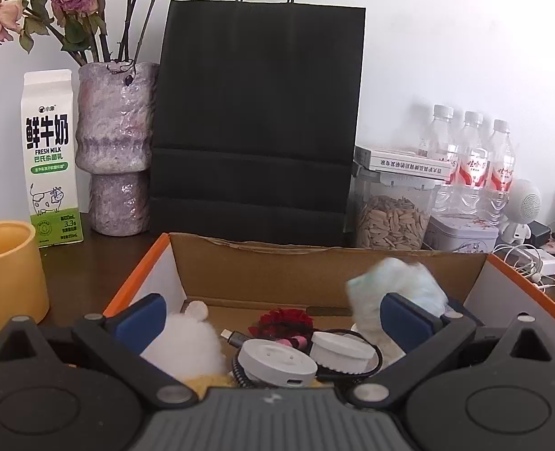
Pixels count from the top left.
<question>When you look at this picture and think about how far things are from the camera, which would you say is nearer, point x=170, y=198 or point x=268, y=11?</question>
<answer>Point x=268, y=11.</answer>
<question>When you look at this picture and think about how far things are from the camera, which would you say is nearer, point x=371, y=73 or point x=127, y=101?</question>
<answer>Point x=127, y=101.</answer>
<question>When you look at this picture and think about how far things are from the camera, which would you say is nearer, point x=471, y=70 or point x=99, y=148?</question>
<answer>Point x=99, y=148.</answer>
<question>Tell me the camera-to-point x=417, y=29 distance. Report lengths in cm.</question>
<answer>44.7 cm.</answer>
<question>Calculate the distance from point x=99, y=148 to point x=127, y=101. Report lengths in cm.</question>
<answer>7.2 cm.</answer>
